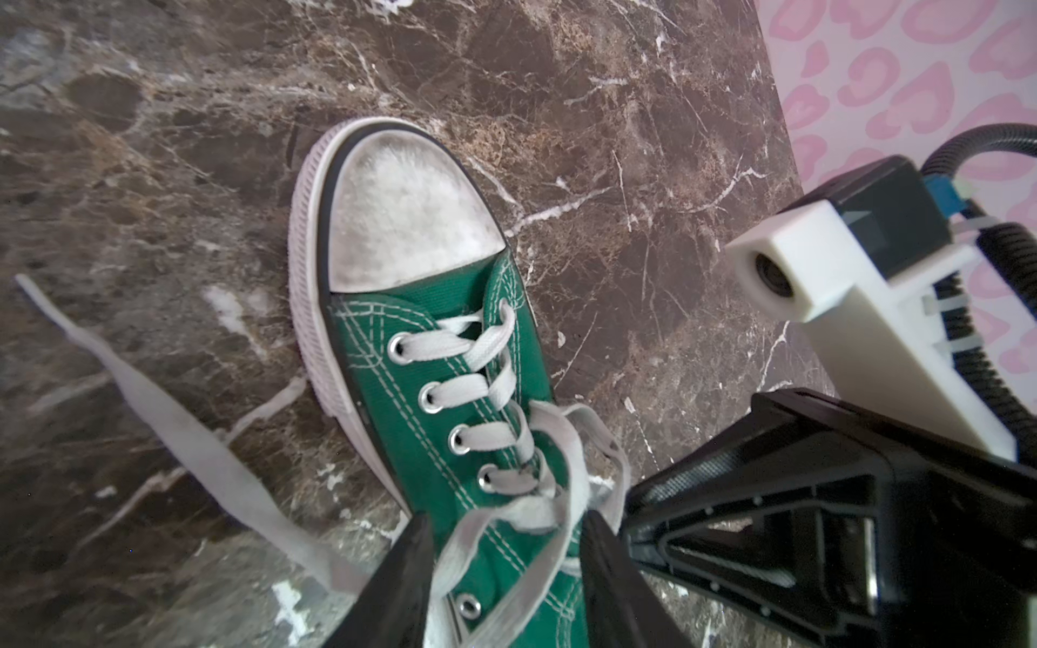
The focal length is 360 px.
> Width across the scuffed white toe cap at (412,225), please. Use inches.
2.1 in
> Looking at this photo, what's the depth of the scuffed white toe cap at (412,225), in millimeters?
118 mm
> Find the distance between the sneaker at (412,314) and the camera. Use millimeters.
114 mm
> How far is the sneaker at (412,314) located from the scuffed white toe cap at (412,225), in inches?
1.1 in
